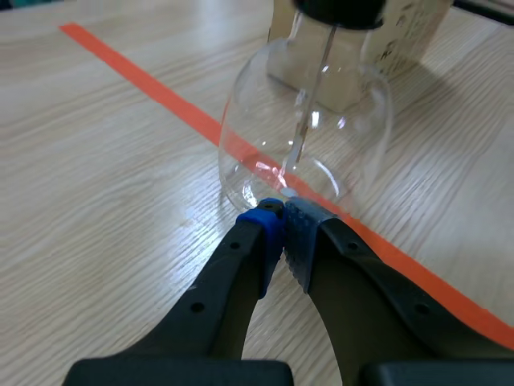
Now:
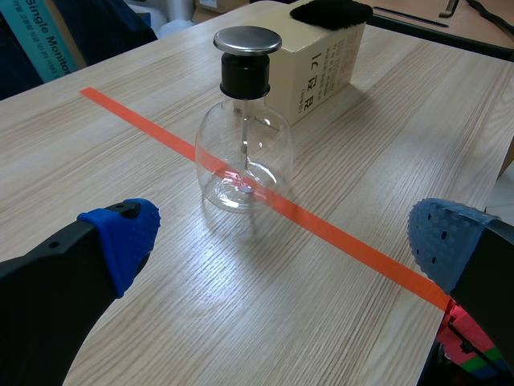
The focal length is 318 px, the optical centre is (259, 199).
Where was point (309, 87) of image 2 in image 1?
[384, 54]
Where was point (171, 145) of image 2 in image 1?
[178, 113]
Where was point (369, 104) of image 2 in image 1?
[449, 93]
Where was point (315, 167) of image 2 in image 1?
[388, 170]
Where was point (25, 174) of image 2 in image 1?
out of view
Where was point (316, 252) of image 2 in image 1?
hidden
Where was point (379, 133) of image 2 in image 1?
[469, 133]
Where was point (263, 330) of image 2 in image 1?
out of view
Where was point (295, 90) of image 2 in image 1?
[371, 53]
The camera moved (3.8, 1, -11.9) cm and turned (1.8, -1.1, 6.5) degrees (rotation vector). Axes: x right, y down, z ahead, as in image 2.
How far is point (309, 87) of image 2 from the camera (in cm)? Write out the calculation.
In image 1: (384, 54)
Lens distortion: small
Corrected for the turn = (384, 54) rotated by (-1.8, 1.1, -6.5) degrees = (373, 52)
Parallax in x = 373 - 309 = 64 px
Pixels from centre = 373 - 259 = 114 px
Depth = (focal length * move right - pixels from centre * move ahead) / parallax = (318 * 3.8 - 114 * (-11.9)) / 64 = (1208.4 - (-1356.6)) / 64 = 2565 / 64 = 40.1 cm
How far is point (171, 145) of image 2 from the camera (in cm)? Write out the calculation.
In image 1: (178, 113)
Lens distortion: small
Corrected for the turn = (178, 113) rotated by (-1.8, 1.1, -6.5) degrees = (177, 133)
Parallax in y = 133 - 145 = -12 px
Pixels from centre = 133 - 199 = -66 px
Depth = (focal length * move down - pixels from centre * move ahead) / parallax = (318 * 1 - (-66) * (-11.9)) / (-12) = (318 - 785.4) / (-12) = -467.4 / (-12) = 38.9 cm
